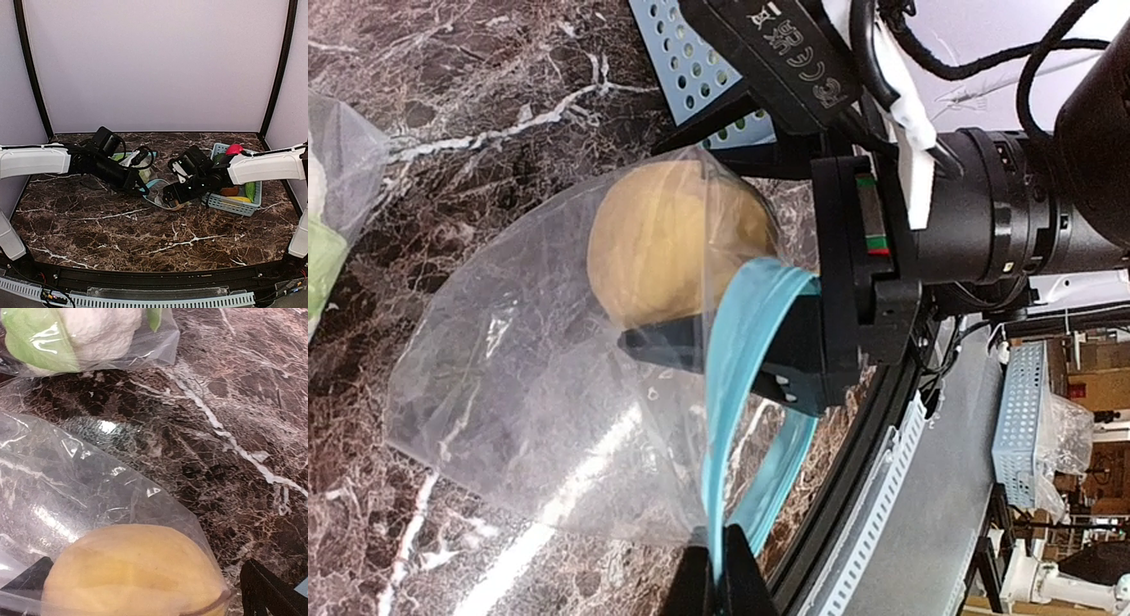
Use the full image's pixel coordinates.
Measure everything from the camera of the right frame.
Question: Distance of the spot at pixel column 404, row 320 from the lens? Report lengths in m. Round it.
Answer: The depth is 0.16 m.

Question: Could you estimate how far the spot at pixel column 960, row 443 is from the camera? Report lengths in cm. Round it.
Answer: That's 54 cm.

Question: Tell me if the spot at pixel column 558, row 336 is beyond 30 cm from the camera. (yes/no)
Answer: no

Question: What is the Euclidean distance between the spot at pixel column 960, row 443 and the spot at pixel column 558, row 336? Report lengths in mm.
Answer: roughly 592 mm

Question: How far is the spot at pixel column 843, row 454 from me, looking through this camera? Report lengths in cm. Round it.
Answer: Somewhere near 35 cm.

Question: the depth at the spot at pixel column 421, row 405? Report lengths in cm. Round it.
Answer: I'd say 16 cm.

